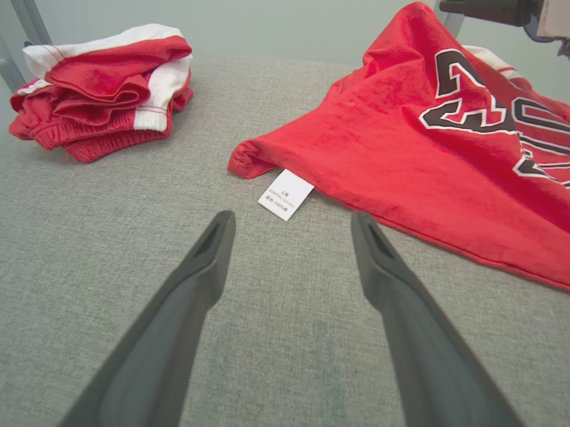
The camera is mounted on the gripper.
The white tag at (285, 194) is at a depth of 20.2 cm.
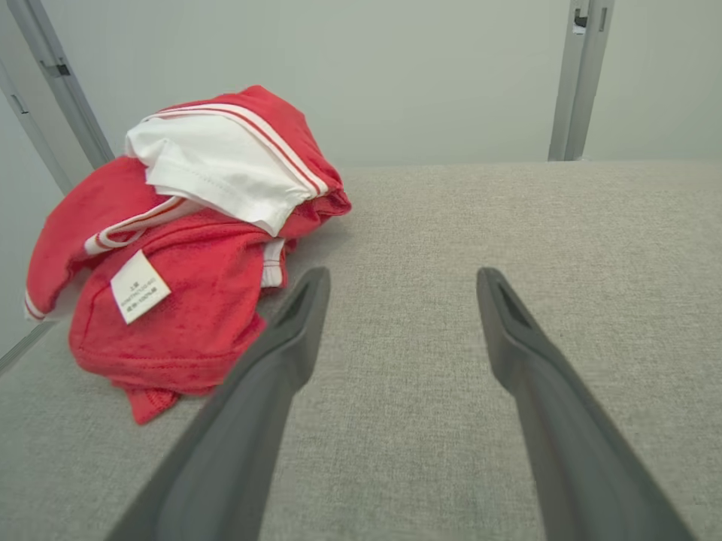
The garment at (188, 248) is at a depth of 21.4 cm.
